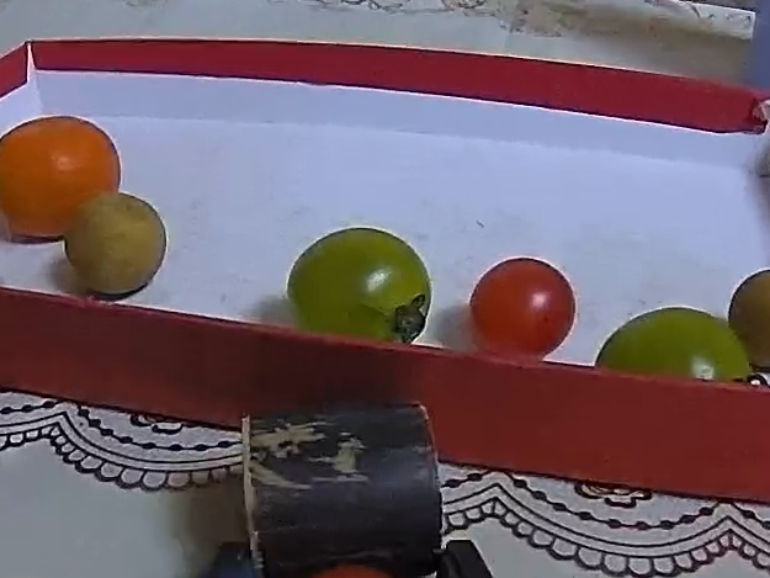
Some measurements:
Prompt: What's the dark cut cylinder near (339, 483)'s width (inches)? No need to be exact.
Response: 1 inch.

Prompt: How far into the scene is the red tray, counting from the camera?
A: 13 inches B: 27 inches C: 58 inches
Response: A: 13 inches

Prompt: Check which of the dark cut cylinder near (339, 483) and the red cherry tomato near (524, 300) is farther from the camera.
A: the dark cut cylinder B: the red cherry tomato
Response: B: the red cherry tomato

